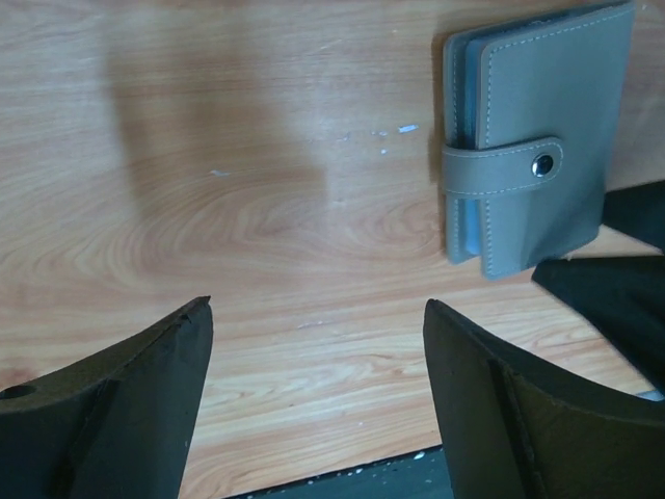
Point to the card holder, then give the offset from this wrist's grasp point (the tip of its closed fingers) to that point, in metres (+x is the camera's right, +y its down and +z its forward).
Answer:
(548,115), offset (0.090, -0.072, 0.030)

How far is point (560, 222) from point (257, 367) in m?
0.16

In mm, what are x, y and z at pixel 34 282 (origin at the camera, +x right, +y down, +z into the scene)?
(-117, 13, 172)

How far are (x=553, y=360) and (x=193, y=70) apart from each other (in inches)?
10.67

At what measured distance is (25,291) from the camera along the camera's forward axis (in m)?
0.17

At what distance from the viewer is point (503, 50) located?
0.16m

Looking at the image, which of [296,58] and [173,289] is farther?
[173,289]

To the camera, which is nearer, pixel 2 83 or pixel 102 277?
pixel 2 83

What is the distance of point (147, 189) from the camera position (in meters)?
0.17

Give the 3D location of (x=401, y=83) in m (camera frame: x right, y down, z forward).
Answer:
(0.027, -0.066, 0.179)

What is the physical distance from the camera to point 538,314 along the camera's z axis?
26.8 centimetres

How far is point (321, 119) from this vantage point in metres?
0.18

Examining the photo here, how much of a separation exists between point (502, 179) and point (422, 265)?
0.06 metres

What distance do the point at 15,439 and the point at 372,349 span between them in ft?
0.66

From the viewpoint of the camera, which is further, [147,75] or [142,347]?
[147,75]

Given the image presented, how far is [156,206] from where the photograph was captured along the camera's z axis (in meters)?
0.17

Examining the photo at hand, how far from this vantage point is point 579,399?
0.07 meters

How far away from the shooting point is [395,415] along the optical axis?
0.27 metres
